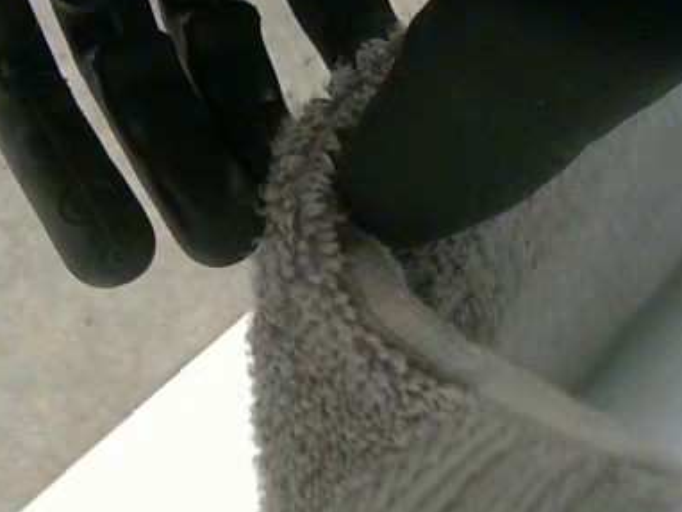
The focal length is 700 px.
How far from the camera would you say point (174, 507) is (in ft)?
1.619

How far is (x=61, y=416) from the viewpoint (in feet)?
2.198

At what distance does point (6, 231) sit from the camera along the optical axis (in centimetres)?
63.3

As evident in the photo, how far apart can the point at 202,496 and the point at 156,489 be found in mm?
69

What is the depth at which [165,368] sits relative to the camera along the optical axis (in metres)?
0.710

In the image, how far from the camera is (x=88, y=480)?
0.622 m

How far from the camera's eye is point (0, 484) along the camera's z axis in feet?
2.135

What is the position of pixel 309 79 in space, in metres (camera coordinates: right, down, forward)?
(-0.034, -0.187, 0.749)

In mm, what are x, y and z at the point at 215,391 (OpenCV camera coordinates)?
(-113, 122, 621)

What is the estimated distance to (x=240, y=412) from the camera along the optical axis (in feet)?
1.829

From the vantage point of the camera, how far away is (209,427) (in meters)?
0.567

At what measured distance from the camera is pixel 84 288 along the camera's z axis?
67.0cm

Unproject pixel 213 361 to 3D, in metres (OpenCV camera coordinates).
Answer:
(-0.127, 0.105, 0.686)
